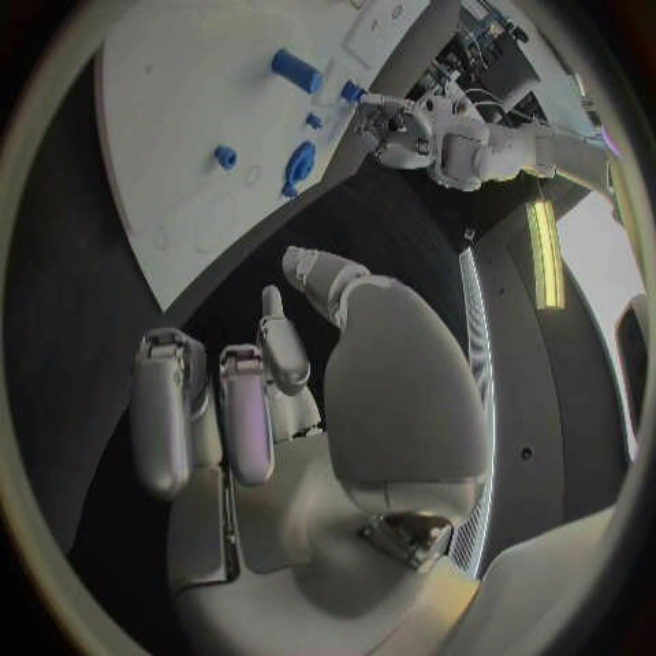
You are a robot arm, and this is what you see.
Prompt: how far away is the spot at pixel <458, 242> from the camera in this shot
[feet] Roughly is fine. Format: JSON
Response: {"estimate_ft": 7}

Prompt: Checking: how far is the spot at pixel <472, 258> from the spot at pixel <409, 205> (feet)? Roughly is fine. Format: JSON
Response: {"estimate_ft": 4}

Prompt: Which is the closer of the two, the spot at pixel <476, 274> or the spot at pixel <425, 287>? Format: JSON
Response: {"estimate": "spot at pixel <425, 287>"}

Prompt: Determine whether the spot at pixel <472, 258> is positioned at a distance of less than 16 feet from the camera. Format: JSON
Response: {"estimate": true}

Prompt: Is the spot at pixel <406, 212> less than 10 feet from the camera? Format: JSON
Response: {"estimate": true}

